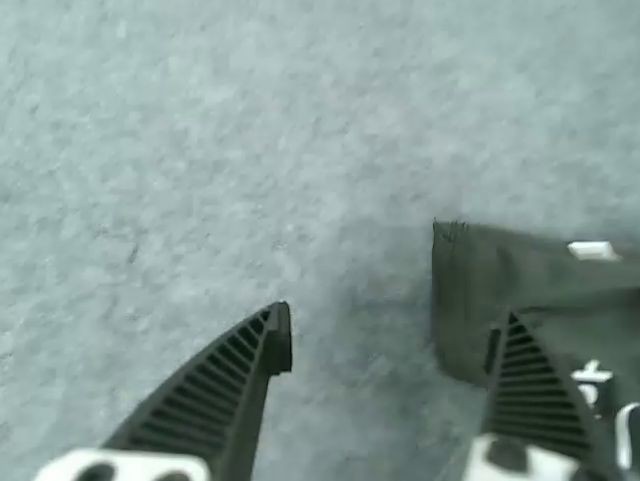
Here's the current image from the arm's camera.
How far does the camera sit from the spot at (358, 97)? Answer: 12.5 inches.
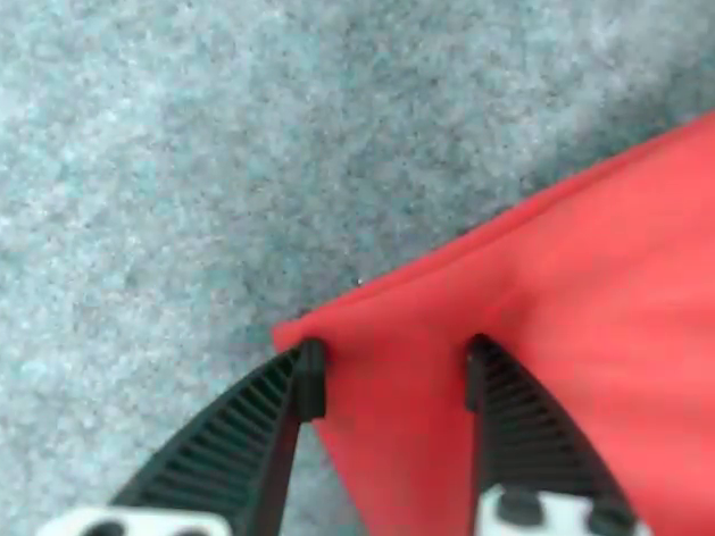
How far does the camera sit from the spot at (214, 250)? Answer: 5.0 inches.
